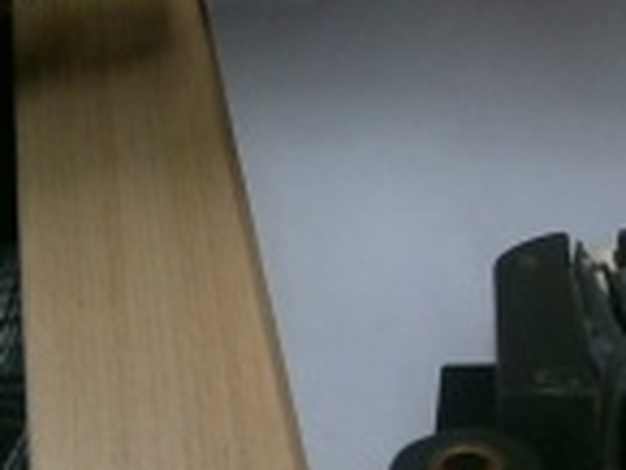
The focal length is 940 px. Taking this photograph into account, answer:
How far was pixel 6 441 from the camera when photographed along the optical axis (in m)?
0.261

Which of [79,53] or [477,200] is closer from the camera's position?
[477,200]

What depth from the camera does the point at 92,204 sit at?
194 mm

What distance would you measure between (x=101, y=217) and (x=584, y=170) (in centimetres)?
9.3

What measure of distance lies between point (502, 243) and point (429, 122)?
0.030 m

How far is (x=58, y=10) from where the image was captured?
0.227 m

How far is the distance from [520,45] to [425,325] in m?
0.061

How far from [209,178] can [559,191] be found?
0.067 m

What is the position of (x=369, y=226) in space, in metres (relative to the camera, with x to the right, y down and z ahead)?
(0.010, -0.001, 0.163)

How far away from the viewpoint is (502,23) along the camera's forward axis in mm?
180

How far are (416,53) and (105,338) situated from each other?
0.077 metres

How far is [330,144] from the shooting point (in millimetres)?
175

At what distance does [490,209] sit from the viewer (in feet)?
0.519

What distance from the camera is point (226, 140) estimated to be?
18.8 centimetres

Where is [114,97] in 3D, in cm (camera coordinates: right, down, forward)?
(-3.9, -2.8, 20.7)

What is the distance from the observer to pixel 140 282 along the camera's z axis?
0.180m

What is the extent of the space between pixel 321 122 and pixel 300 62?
1.7cm

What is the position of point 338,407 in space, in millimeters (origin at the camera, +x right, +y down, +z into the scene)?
(5, 27, 147)

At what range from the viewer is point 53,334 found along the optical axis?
18.2 cm
